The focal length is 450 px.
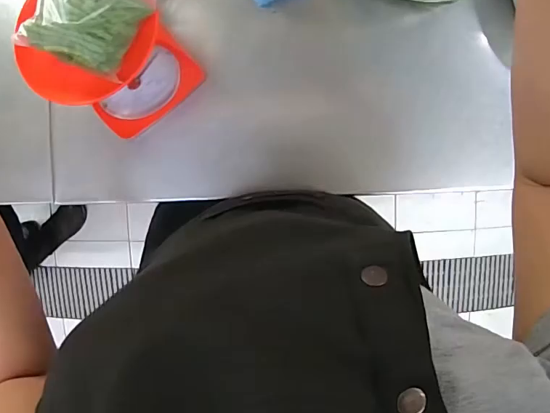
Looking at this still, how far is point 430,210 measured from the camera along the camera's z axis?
1460 millimetres

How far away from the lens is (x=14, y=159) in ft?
1.900

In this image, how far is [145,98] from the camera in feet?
1.750

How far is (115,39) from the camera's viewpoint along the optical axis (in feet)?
1.288

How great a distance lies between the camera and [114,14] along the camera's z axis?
0.388m
